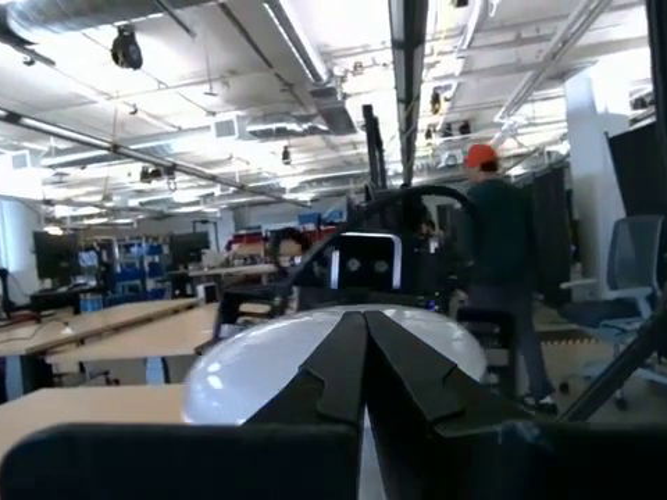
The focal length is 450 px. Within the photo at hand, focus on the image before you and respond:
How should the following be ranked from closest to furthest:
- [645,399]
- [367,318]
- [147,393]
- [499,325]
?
[367,318]
[499,325]
[147,393]
[645,399]

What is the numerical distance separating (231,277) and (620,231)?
11.919 ft

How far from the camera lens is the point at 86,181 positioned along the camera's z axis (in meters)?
5.531

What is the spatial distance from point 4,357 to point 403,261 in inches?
104.97

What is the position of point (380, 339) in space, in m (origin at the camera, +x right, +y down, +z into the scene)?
(0.009, 0.017, 0.086)

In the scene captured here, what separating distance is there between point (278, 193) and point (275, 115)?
1.099 m

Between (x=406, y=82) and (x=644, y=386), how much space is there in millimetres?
2599

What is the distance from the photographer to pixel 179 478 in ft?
0.115

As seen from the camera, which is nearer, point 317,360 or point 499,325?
point 317,360

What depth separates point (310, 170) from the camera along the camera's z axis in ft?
19.947

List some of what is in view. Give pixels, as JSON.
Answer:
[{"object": "lightbulb", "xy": [296, 356]}]

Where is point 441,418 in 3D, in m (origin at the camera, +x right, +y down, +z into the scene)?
(0.014, 0.022, 0.059)

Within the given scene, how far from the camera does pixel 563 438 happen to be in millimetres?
35

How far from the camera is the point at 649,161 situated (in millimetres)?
2813

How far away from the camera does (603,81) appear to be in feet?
14.087

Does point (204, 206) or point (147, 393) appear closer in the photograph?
point (147, 393)

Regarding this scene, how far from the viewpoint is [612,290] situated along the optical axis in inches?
117.26

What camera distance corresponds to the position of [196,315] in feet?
9.923
